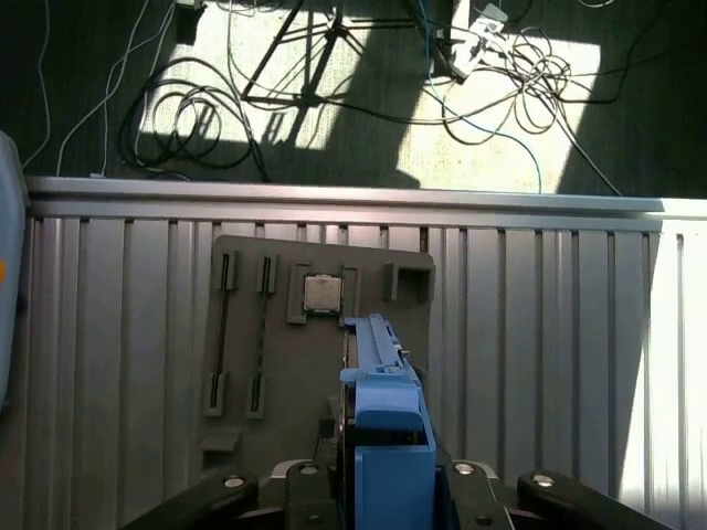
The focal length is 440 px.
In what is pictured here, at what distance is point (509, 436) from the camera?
43.4 cm

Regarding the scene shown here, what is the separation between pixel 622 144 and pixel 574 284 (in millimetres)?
1191

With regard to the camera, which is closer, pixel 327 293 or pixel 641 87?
pixel 327 293

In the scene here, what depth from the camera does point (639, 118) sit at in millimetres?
1375

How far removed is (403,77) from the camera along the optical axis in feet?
4.308

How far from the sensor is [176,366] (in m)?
0.405

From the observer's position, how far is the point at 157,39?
4.086ft

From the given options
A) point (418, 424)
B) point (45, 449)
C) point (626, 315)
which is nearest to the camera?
point (418, 424)

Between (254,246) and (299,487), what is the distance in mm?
322

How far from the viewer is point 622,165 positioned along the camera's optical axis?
137.1 centimetres

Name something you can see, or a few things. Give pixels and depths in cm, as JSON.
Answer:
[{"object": "grey tray", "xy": [266, 332], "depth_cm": 40.0}]

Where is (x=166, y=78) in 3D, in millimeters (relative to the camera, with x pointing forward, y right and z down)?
(1246, -539, -553)

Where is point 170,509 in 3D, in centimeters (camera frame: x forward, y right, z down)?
(9.2, -3.9, 5.1)

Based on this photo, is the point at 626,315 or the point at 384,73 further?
the point at 384,73

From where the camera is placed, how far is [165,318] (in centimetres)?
40.5

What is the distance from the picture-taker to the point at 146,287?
405 millimetres

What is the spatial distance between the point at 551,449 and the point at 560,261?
19.2 cm

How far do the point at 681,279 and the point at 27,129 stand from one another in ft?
4.988
